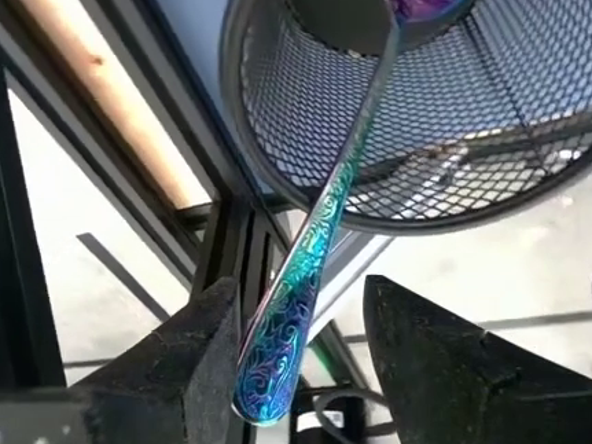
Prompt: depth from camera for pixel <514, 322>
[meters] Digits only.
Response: 1.503

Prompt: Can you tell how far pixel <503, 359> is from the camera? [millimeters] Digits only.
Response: 67

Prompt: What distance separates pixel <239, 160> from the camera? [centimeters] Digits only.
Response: 21.9

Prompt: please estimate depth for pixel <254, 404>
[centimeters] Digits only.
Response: 9.1

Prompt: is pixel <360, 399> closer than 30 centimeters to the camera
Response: No

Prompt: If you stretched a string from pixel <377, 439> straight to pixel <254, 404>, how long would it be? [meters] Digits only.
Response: 0.314

